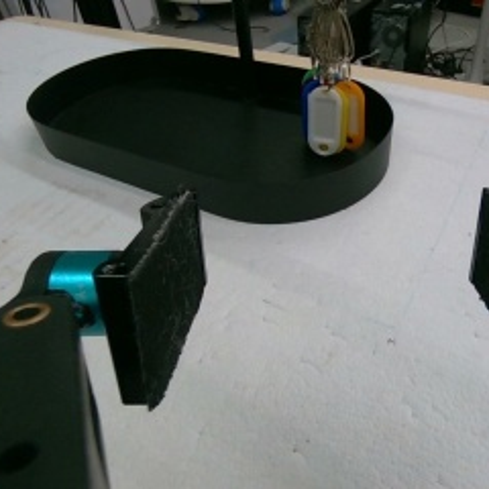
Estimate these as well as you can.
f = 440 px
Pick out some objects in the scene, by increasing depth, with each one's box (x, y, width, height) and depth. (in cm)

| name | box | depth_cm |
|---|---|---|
| key tag | [308, 86, 40, 71] | 28.0 |
| key tag | [336, 77, 29, 74] | 29.2 |
| black oval tray | [26, 49, 367, 173] | 36.9 |

